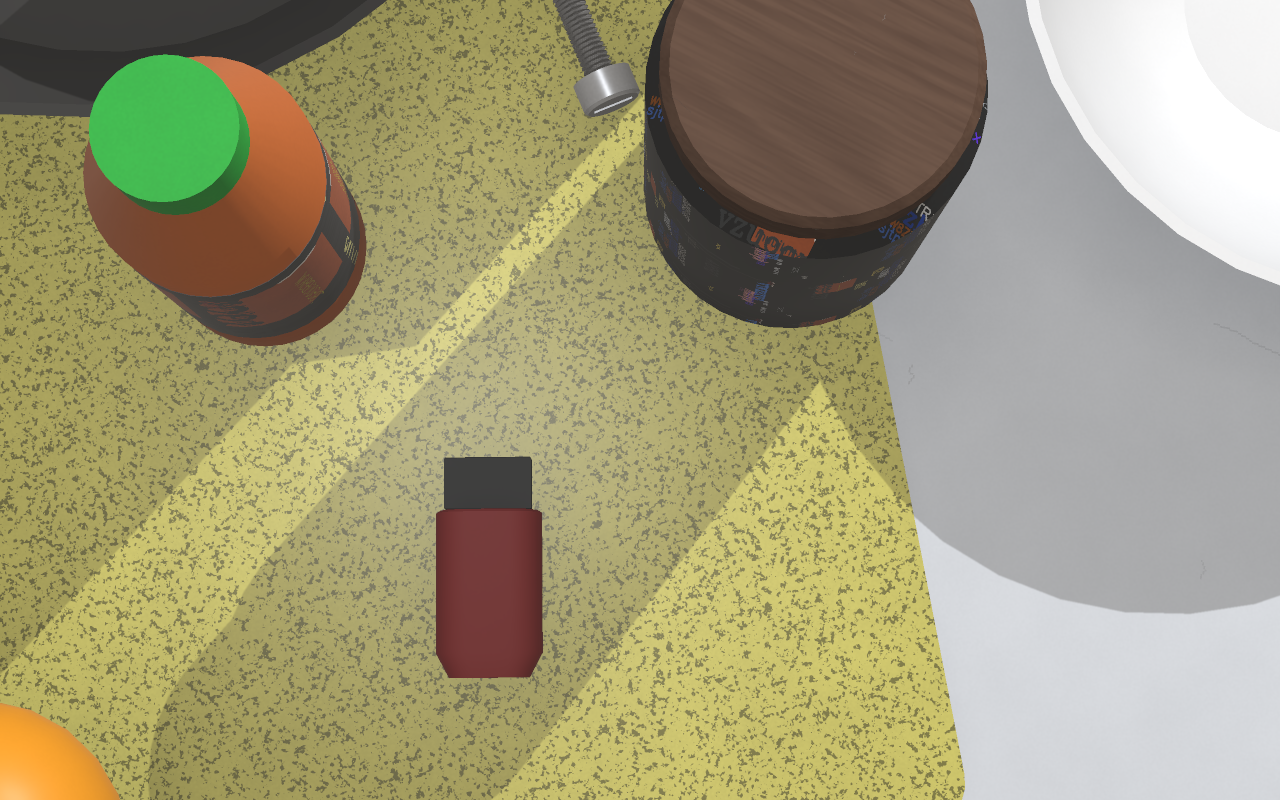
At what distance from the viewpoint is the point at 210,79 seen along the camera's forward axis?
0.470 metres

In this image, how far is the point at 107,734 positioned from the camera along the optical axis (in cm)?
58.3

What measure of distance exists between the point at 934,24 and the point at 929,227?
0.058m

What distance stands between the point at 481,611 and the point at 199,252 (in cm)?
12.5

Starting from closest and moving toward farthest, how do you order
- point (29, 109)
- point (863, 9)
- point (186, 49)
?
point (863, 9), point (29, 109), point (186, 49)

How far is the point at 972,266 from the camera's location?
23.55 inches

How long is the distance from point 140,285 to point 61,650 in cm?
9.4

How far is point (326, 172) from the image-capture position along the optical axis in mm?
522

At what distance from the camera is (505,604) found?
572mm

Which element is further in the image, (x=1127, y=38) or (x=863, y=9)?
(x=1127, y=38)

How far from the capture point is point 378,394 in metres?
0.593

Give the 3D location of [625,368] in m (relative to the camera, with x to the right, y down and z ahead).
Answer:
(-0.004, -0.008, 0.594)

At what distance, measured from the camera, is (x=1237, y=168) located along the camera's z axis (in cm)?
59.2

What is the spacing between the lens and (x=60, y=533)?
1.933 feet

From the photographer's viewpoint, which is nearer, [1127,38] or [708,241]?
[708,241]

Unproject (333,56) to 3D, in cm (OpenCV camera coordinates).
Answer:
(-7.9, -8.8, 60.4)

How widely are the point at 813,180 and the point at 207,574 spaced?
0.203 meters

